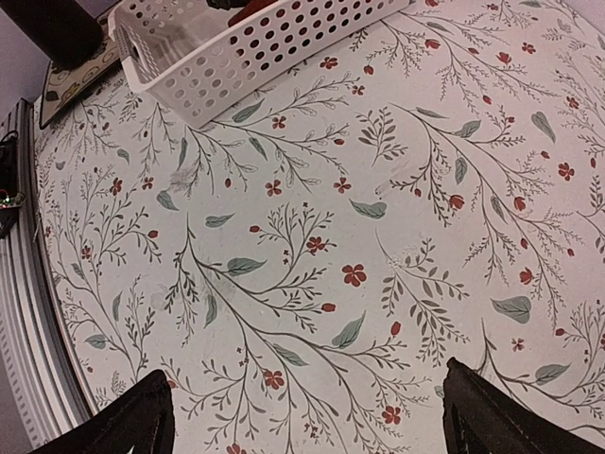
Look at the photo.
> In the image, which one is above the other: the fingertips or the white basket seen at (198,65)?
The white basket seen at (198,65).
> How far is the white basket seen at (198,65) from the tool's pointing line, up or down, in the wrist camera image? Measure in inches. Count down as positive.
-4.2
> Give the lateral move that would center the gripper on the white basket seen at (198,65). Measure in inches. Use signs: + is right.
-3.3
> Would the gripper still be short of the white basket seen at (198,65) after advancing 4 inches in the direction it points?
Yes.
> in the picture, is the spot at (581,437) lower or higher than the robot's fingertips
Lower.
